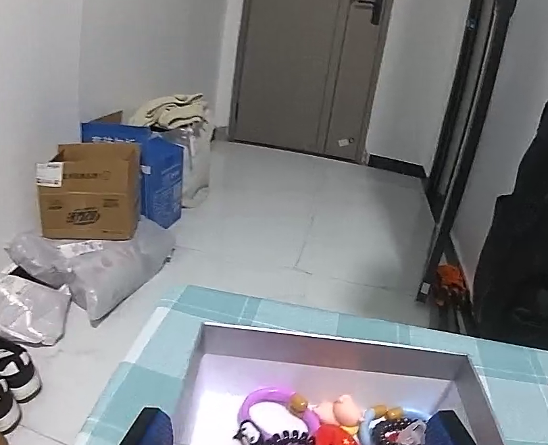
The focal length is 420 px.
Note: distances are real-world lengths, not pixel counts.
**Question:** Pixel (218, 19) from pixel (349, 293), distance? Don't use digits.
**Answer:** one hundred seventy-nine centimetres

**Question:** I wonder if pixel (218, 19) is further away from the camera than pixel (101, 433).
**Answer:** yes

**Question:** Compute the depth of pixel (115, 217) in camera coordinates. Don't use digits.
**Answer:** one hundred three centimetres

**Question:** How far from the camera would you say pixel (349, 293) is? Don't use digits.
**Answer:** one hundred nineteen centimetres

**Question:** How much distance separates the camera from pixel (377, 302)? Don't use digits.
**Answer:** one hundred seventeen centimetres

